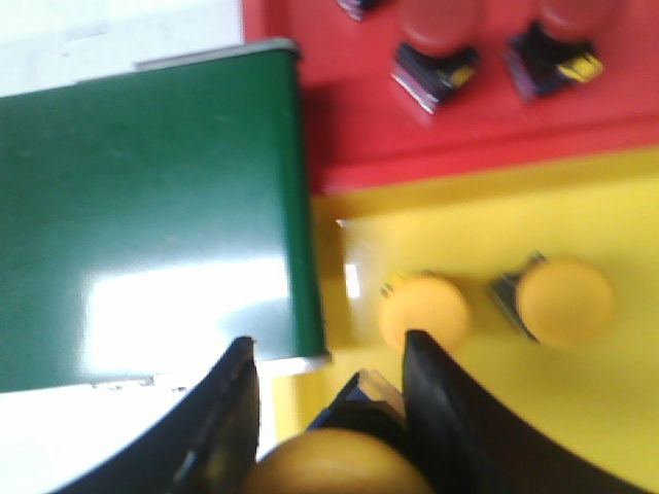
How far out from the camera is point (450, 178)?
262 mm

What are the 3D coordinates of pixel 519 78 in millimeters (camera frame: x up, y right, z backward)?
(84, 104, -275)

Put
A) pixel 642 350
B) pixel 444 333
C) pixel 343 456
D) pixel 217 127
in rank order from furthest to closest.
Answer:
1. pixel 642 350
2. pixel 217 127
3. pixel 444 333
4. pixel 343 456

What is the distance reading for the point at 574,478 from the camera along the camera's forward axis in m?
0.062

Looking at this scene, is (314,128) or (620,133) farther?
(314,128)

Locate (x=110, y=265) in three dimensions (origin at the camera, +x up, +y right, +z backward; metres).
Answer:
(-0.014, -0.103, -0.243)

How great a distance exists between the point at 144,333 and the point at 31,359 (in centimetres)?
5.8

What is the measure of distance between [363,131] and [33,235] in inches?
7.21

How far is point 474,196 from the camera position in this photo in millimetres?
282

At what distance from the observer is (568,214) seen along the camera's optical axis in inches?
11.12

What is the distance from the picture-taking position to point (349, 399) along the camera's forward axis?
0.412ft

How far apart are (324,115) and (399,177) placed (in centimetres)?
6.9

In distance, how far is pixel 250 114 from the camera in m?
0.239

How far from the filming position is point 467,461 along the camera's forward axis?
2.72 inches

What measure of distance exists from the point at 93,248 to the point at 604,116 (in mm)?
276

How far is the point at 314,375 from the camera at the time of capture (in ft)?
0.932

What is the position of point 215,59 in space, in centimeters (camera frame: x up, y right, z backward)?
(8.4, -5.3, -24.4)

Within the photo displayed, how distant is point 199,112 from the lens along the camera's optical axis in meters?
0.243

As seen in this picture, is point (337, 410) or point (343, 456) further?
point (337, 410)

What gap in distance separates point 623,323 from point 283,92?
21.6cm

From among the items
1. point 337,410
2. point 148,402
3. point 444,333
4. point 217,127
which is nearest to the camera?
point 337,410

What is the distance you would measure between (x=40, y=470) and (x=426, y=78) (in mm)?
323

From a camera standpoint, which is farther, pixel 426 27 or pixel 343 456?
pixel 426 27
